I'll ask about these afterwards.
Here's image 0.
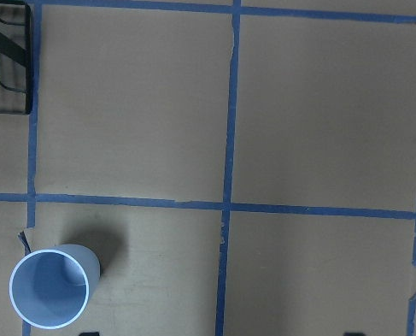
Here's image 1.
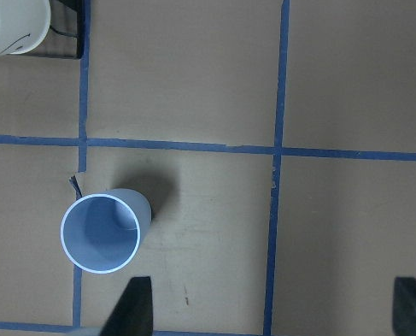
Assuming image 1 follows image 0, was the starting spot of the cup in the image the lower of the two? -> yes
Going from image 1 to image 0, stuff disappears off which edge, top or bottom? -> bottom
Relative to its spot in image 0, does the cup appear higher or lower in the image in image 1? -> higher
